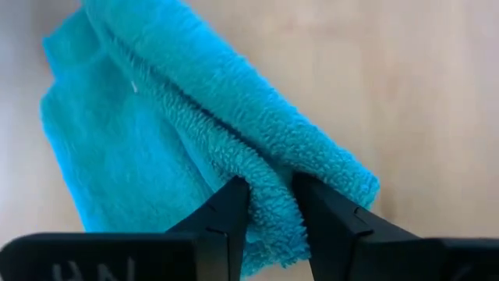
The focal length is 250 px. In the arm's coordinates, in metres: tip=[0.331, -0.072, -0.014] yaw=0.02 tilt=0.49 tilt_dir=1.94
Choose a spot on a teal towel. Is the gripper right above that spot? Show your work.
Teal towel: at (268, 187)
Going straight down, the gripper lands at: (274, 187)
Offset right in the picture ≈ -0.001 m
Offset up in the picture ≈ 0.001 m
Picture right, in the arm's axes = (cos(yaw), sin(yaw)) = (cos(0.02), sin(0.02)) = (1.000, 0.020)
Picture up, in the arm's axes = (-sin(yaw), cos(yaw)) = (-0.020, 1.000)
Move = offset right · picture right + offset up · picture up = -0.001 · (1.000, 0.020) + 0.001 · (-0.020, 1.000) = (-0.001, 0.001) m
Goal = tip + move = (0.331, -0.072) + (-0.001, 0.001) = (0.330, -0.071) m
Length of the move = √((-0.001)² + 0.001²) = 0.001 m
Lined up (within 0.02 m)? 0.001 < 0.02, so yes
